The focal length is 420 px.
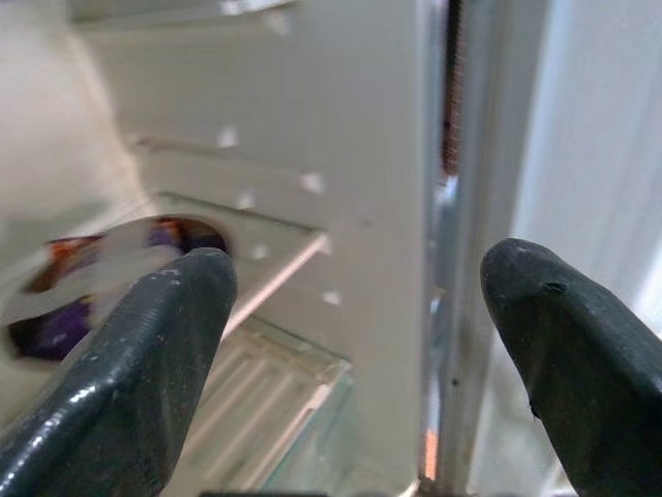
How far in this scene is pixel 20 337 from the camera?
25.3 cm

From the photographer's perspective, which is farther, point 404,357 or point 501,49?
point 404,357

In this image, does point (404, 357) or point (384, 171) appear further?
point (404, 357)

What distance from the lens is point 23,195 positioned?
390 millimetres

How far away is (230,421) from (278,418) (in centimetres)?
4.7

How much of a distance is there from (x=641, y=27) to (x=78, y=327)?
319 millimetres

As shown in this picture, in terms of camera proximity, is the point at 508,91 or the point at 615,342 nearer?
the point at 615,342

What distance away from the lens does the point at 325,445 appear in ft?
1.574

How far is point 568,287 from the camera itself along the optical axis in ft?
0.237

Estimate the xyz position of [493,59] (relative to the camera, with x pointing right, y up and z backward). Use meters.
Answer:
(0.083, 0.098, -0.217)

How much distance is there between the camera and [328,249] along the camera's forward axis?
36.5 centimetres

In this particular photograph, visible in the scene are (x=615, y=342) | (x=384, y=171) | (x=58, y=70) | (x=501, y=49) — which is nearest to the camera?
(x=615, y=342)

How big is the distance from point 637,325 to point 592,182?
0.174 metres

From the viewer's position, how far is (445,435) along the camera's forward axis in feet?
1.520

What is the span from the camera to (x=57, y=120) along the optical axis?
0.399 metres

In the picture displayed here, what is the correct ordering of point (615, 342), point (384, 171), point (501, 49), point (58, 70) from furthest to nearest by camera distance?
point (58, 70)
point (384, 171)
point (501, 49)
point (615, 342)

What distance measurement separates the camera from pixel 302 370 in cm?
44.8

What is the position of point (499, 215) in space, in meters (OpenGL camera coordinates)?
(0.106, 0.021, -0.270)

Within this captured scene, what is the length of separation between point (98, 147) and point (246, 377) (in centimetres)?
28.6

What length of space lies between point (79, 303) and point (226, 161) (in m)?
0.164

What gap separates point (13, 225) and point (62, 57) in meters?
0.162

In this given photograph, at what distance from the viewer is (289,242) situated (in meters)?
0.361

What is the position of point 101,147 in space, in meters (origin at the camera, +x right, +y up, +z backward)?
(-0.243, 0.106, -0.436)
